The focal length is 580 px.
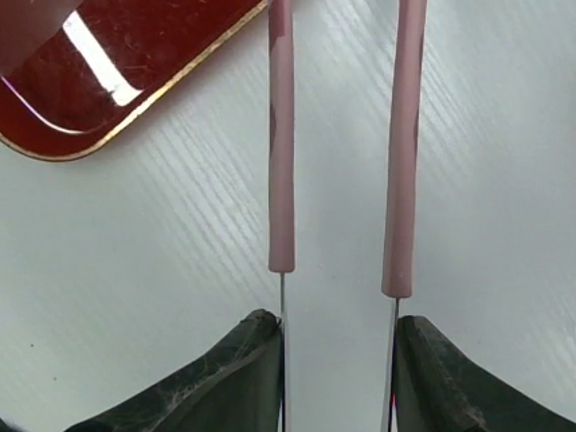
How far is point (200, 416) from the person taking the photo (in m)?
0.078

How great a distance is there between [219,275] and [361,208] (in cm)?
6.8

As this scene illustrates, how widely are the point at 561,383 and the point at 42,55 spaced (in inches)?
10.20

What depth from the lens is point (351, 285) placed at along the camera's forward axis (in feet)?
0.813

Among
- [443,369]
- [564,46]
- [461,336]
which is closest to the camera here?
[443,369]

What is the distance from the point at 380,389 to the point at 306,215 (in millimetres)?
87

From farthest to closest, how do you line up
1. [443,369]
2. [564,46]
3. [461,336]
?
[461,336] → [564,46] → [443,369]

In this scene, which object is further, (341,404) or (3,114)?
(341,404)

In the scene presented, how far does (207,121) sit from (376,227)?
0.081 meters

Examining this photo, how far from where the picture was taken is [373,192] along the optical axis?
239 millimetres

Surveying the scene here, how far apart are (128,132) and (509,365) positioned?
192mm

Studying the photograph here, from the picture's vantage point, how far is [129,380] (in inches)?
10.50

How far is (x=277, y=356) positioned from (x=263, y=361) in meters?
0.023

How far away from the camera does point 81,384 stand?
26.9 centimetres

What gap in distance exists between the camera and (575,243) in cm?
23.5

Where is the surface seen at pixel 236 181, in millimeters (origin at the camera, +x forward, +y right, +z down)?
(244, -20, -14)

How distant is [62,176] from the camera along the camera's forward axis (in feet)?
0.821

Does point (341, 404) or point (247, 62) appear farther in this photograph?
point (341, 404)

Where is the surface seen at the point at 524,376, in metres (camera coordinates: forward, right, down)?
(0.249, 0.107, 0.073)

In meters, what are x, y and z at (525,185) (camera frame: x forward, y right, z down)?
(0.232, 0.099, -0.013)

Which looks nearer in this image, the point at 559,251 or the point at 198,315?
the point at 559,251

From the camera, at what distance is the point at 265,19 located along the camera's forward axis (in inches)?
9.01

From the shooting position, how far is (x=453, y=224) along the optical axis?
238 millimetres
